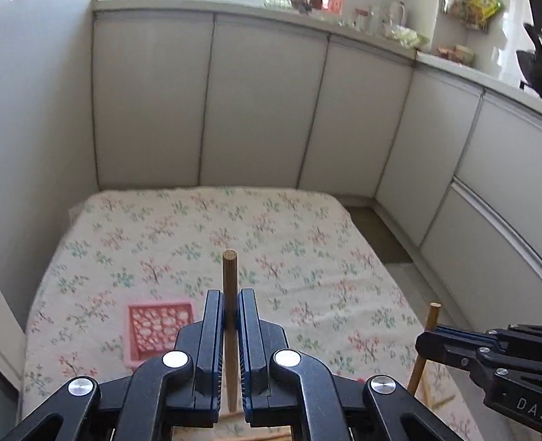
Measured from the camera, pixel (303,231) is 25.7 inches away.
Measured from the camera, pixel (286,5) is 46.4 inches away.
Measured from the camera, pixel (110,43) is 30.9 inches away.
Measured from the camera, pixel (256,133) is 43.5 inches away.
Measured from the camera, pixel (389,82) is 43.2 inches away.
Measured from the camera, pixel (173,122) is 39.6 inches away.
